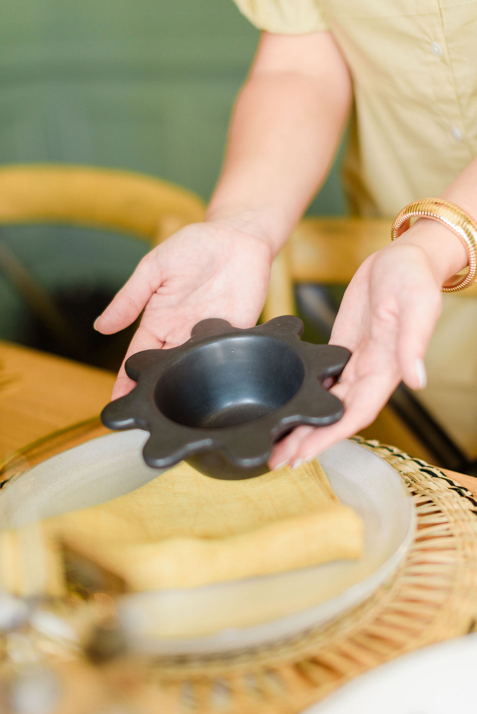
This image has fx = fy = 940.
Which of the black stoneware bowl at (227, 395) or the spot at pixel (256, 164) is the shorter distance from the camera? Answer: The black stoneware bowl at (227, 395)
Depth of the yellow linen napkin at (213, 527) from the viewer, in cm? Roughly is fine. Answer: 63 centimetres
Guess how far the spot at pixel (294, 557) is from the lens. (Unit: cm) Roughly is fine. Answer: 59 centimetres
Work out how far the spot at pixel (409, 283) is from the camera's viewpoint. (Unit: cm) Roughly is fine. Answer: 69 centimetres
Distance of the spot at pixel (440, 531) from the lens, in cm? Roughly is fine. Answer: 63 centimetres
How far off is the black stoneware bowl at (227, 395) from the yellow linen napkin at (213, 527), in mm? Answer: 140 millimetres
